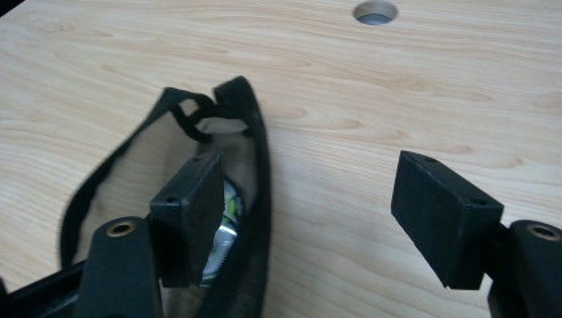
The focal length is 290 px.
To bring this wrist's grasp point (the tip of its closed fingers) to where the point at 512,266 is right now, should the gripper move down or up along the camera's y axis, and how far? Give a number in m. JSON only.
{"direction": "down", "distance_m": 0.018}

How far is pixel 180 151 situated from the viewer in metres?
0.241

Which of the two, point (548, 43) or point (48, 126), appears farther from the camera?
point (48, 126)

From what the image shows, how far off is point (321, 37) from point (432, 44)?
113mm

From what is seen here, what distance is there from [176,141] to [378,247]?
176mm

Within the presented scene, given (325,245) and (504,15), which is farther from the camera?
(504,15)

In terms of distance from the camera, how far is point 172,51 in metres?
0.341

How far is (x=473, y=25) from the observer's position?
294 millimetres

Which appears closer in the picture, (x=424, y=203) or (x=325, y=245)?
(x=424, y=203)

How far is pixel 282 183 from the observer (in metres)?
0.226

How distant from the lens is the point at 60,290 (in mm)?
64

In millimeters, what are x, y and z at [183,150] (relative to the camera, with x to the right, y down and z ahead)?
(-82, -7, 243)

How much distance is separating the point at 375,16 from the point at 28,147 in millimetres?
398

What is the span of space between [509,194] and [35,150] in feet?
1.350

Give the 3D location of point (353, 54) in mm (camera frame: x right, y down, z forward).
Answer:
(75, -106, 295)

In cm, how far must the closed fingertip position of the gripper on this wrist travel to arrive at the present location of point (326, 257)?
10.1

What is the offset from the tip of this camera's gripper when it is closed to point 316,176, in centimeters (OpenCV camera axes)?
(1.9, 0.8, 11.2)

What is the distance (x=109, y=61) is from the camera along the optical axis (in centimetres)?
34.8

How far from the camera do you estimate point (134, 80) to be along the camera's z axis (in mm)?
321

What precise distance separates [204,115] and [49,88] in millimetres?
231

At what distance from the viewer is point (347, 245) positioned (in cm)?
19.4

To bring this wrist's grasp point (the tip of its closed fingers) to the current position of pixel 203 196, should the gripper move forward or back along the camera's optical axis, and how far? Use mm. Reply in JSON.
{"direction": "back", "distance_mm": 28}

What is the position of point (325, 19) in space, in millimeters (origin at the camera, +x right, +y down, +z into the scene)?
(52, -162, 334)

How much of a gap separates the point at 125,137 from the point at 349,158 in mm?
211

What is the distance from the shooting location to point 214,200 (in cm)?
9.5

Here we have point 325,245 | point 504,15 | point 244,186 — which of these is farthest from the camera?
point 504,15

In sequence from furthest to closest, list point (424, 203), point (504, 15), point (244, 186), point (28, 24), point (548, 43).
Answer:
point (28, 24) → point (504, 15) → point (548, 43) → point (244, 186) → point (424, 203)
